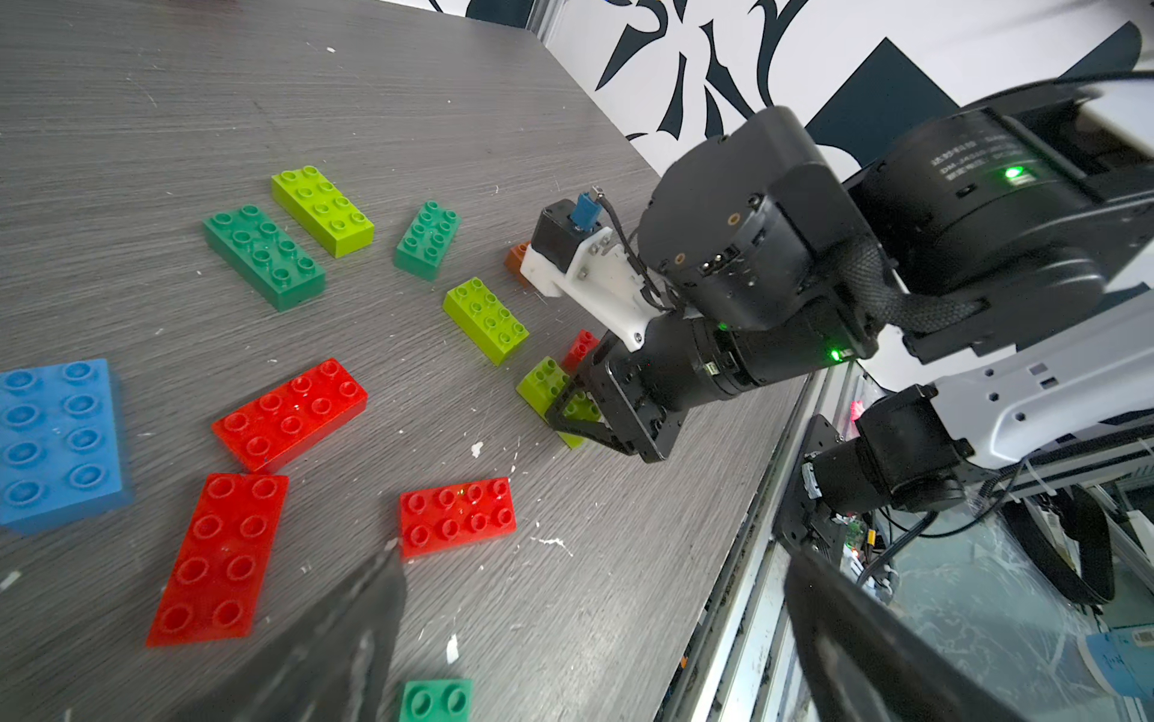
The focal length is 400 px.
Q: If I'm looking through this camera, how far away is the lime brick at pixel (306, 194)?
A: 296mm
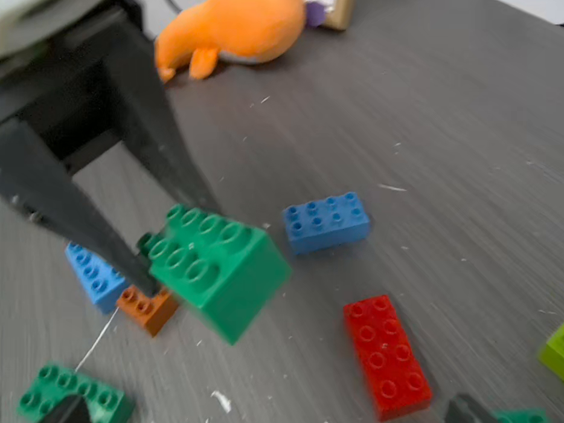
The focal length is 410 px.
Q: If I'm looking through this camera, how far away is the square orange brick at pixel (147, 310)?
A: 288mm
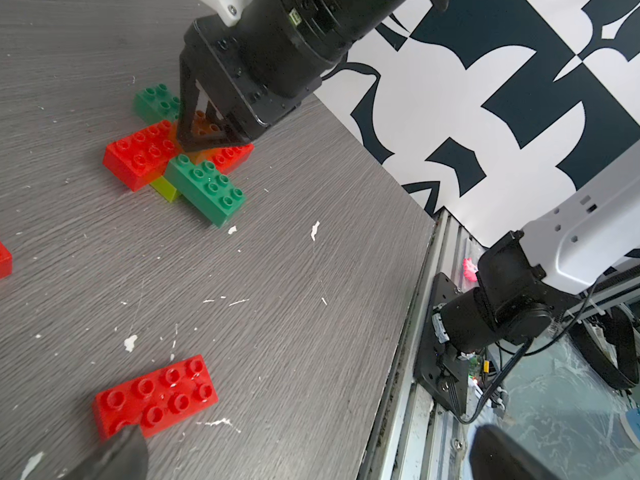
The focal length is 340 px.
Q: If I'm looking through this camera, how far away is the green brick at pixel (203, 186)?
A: 293mm
